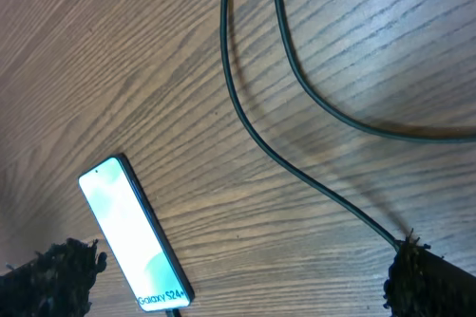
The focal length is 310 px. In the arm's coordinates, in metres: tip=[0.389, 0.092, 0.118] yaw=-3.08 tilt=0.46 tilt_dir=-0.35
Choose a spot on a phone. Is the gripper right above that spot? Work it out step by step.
Phone: at (110, 187)
Spot straight below the gripper: (325, 154)
Offset right in the image ≈ -0.202 m
Offset up in the image ≈ -0.058 m
Image right, in the arm's axes = (cos(yaw), sin(yaw)) = (cos(-3.08), sin(-3.08)) = (-0.998, -0.062)
Image up, in the arm's axes = (-sin(yaw), cos(yaw)) = (0.062, -0.998)
Move = offset right · image right + offset up · image up = -0.202 · (-0.998, -0.062) + (-0.058) · (0.062, -0.998) = (0.198, 0.070) m
New position = tip + move = (0.389, 0.092) + (0.198, 0.070) = (0.587, 0.162) m
Distance to move = √(0.198² + 0.070²) = 0.210 m
Lined up (within 0.02 m)? 0.210 ≥ 0.02, so no
